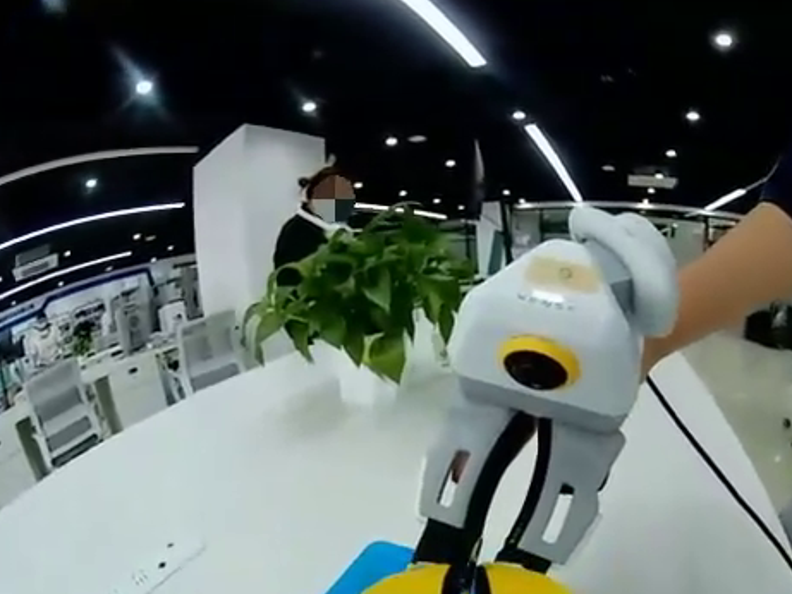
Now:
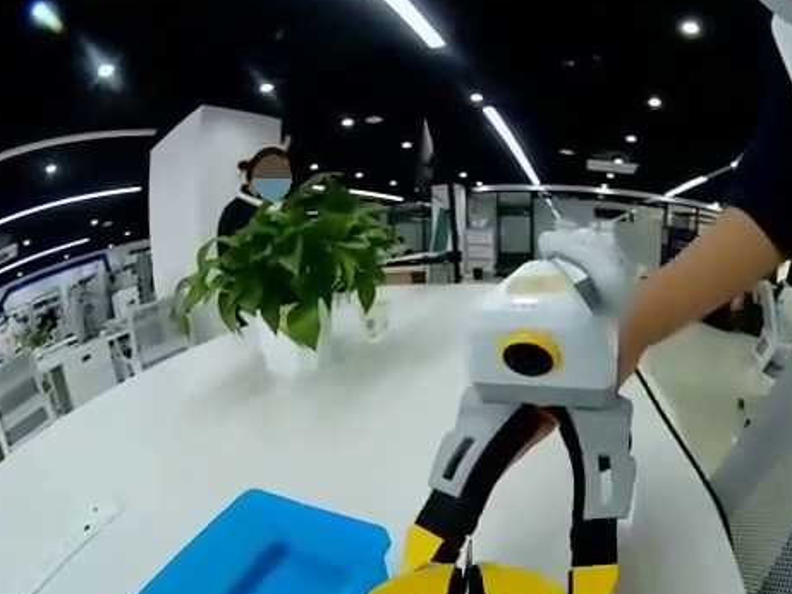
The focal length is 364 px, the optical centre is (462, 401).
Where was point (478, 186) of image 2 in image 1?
[520, 203]
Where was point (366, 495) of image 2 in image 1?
hidden
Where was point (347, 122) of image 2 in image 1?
[391, 141]
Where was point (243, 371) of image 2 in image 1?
[315, 400]
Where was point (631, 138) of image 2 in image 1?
[671, 153]
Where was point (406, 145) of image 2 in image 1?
[450, 163]
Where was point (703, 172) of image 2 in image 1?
[742, 185]
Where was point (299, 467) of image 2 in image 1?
[402, 509]
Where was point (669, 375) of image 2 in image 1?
[716, 394]
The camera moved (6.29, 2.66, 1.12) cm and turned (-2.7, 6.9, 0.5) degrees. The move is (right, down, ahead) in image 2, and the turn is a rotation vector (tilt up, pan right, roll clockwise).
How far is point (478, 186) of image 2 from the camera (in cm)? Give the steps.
Same point in image 1: (520, 203)
Lens distortion: too large to triangulate
Estimated depth ≈ 497.4 cm
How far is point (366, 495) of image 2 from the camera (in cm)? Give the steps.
Same point in image 1: hidden, so can't triangulate
Estimated depth ≈ 30.6 cm
